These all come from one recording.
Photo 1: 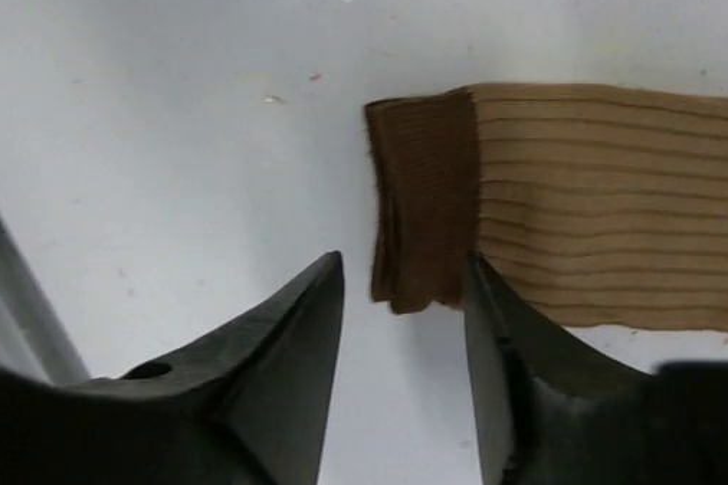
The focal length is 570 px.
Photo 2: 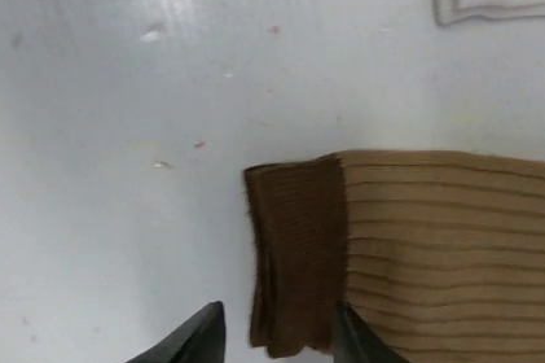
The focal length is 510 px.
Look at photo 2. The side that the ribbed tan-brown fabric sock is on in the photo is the right.
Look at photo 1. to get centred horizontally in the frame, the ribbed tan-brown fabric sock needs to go left.
